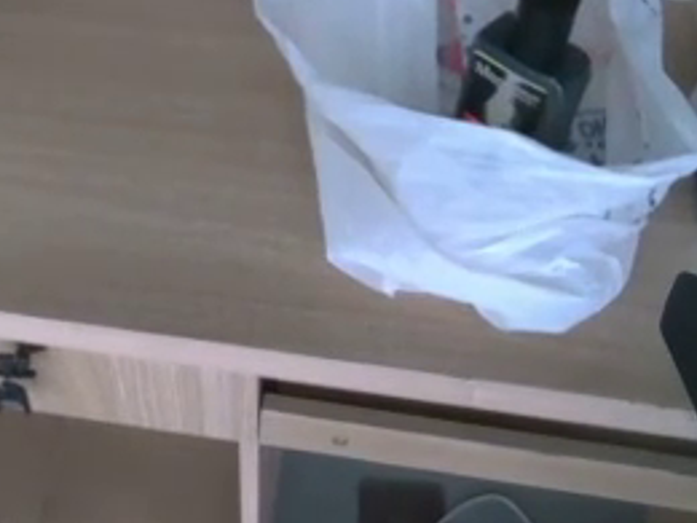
Range to the spot at (676,132)?
Answer: 51.4 centimetres
The spot at (524,516) vs the bag at (478,199): is the first one farther from the camera?
Answer: Yes
Is the spot at (1,414) in front of the spot at (183,226), as seen from the camera?
Answer: No
Could you estimate how far the spot at (387,52) is from the camera?
Answer: 60.3 centimetres
How far does the spot at (392,347) sit from the bag at (478,199)?
Answer: 9.3 centimetres
Please tell me the depth of the spot at (71,237) as seen from the camera.
Answer: 51.8 centimetres
Say the depth of the spot at (392,347).
Answer: 49.5 centimetres
